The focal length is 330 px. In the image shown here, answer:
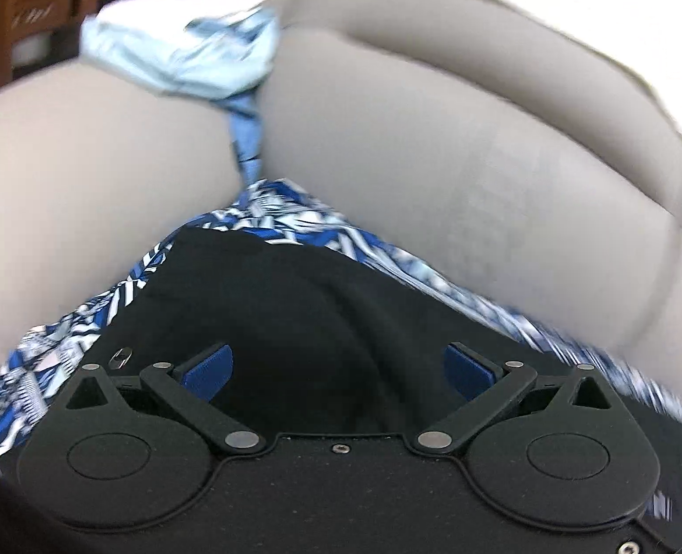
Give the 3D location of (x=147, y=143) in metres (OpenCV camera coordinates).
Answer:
(-0.211, -0.144, 0.296)

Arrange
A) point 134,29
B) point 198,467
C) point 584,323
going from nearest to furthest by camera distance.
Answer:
1. point 198,467
2. point 134,29
3. point 584,323

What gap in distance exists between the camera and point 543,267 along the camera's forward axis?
401 mm

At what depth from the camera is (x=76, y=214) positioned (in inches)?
9.01

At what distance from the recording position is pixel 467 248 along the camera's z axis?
1.407ft

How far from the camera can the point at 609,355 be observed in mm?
418

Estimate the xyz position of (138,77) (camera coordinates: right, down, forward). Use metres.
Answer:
(-0.250, -0.244, 0.297)

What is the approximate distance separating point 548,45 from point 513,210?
0.839 ft

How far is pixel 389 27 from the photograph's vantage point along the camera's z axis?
37.8cm

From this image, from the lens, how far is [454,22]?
34.2cm

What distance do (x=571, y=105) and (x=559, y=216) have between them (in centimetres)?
16.3

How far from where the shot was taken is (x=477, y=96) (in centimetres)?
37.0

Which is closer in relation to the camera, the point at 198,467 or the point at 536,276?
the point at 198,467

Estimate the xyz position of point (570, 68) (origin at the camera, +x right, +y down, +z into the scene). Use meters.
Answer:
(0.321, -0.288, 0.309)

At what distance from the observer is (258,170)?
44.1cm

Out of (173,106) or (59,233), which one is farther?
(173,106)

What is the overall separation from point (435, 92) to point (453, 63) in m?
0.06

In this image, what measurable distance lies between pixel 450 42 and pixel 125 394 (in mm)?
504

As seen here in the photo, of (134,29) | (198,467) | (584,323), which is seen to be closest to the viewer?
(198,467)

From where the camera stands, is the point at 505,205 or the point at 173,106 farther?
the point at 505,205

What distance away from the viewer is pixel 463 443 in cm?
6.0

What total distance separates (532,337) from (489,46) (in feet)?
1.34

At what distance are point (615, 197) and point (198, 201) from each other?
22.26 inches
